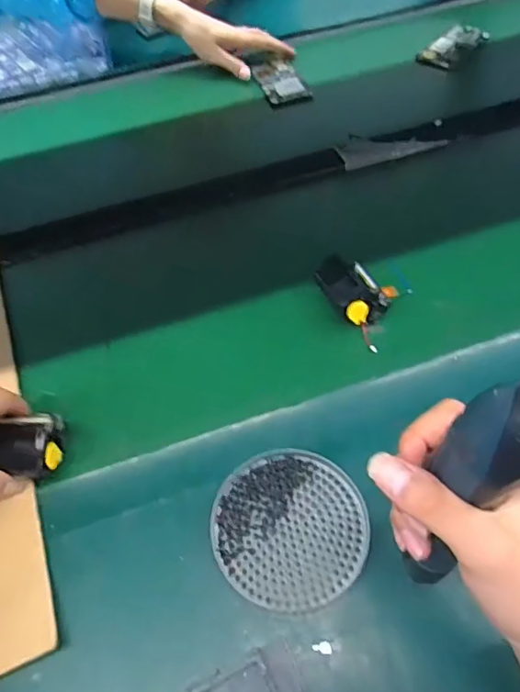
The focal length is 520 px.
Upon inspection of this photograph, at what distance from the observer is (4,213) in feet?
2.723

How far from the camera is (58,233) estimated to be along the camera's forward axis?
616mm

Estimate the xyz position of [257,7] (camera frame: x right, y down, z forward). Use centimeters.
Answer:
(-0.5, -69.5, 106.0)

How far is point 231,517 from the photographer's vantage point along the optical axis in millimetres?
396

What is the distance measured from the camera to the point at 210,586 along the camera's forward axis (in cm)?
38.0

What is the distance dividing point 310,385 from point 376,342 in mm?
78

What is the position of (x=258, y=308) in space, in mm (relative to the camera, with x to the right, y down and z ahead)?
(-1, -36, 506)

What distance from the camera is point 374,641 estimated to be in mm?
357

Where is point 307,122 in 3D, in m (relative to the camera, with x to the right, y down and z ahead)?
(0.075, -0.355, 0.819)

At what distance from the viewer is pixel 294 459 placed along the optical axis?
1.370 ft

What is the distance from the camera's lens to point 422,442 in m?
0.264

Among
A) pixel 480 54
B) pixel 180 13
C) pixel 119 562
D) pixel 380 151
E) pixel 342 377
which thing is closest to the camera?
pixel 119 562

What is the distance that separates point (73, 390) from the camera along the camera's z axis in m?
0.487

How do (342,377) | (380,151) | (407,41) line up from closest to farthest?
1. (342,377)
2. (380,151)
3. (407,41)

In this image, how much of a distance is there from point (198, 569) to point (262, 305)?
24.5 centimetres

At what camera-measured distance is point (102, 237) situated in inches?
24.56

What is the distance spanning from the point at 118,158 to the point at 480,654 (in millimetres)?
816

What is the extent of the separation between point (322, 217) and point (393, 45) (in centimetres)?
36.6

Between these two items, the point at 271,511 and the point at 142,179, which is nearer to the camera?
the point at 271,511

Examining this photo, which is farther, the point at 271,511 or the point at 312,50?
the point at 312,50

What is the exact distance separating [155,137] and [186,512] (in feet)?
2.134

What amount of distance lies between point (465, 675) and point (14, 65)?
3.092 ft

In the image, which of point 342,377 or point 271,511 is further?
point 342,377
